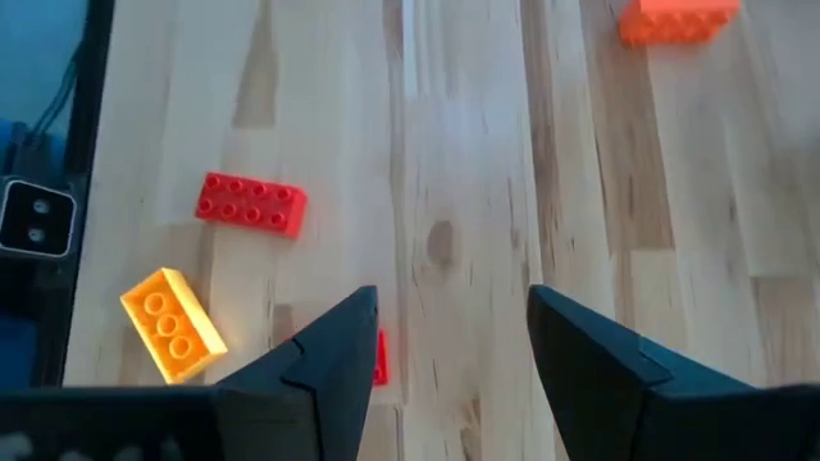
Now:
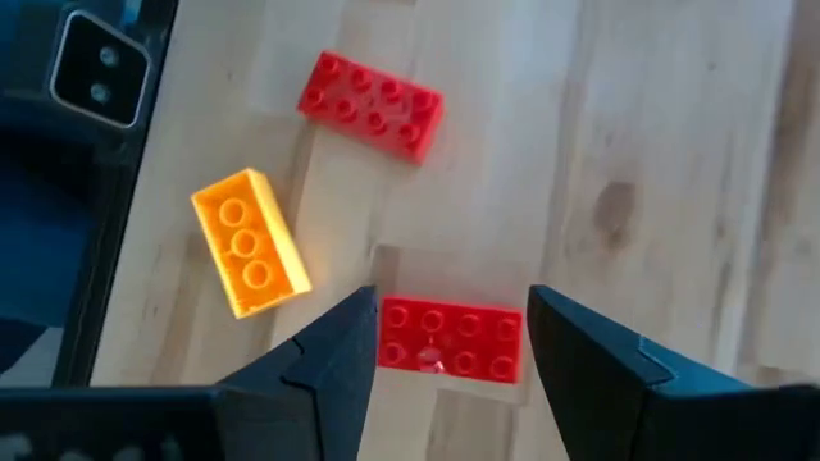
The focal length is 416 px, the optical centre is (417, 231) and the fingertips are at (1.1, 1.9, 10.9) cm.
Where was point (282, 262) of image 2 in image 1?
[200, 334]
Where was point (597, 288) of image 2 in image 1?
[439, 302]
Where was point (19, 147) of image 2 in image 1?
out of view
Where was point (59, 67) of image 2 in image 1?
[3, 223]
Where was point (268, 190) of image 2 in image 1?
[182, 280]
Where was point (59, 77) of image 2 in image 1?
[3, 230]
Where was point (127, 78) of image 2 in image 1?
[58, 219]
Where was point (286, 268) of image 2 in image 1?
[203, 337]
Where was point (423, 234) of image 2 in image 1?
[307, 290]
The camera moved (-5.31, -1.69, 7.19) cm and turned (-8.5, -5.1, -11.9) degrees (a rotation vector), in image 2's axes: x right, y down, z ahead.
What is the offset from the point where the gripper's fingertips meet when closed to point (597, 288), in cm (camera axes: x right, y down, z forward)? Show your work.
In image 1: (439, 302)
Lens distortion: small
Without the rotation = (439, 302) rotated by (8.5, 5.1, 11.9) degrees = (467, 247)
Disparity in x = 467 - 597 = -130 px
Pixels from centre = 467 - 417 = 50 px
Depth = (focal length * move right - pixels from centre * move ahead) / disparity = (416 * (-5.31) - 50 * 7.19) / (-130) = (-2208.96 - 359.5) / (-130) = -2568.46 / (-130) = 19.8 cm
Right of the camera = (x - centre x) * depth / focal length = (597 - 417) * 19.8 / 416 = 8.6 cm
Down from the camera = (y - centre y) * depth / focal length = (288 - 231) * 19.8 / 416 = 2.7 cm
Offset = (right, down, depth) - fingertips = (8.6, 2.7, 19.8) - (1.1, 1.9, 10.9) = (7.5, 0.8, 8.9) cm
Between the fingers? no
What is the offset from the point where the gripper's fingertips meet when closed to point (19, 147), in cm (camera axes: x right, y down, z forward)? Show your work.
In image 1: out of view, so can't triangulate
Depth ~ 22.7 cm
Right of the camera ~ -22.0 cm
Down from the camera ~ -4.6 cm
Offset = (right, down, depth) - fingertips = (-22.0, -4.6, 22.7) - (1.1, 1.9, 10.9) = (-23.1, -6.5, 11.8) cm
Between the fingers? no
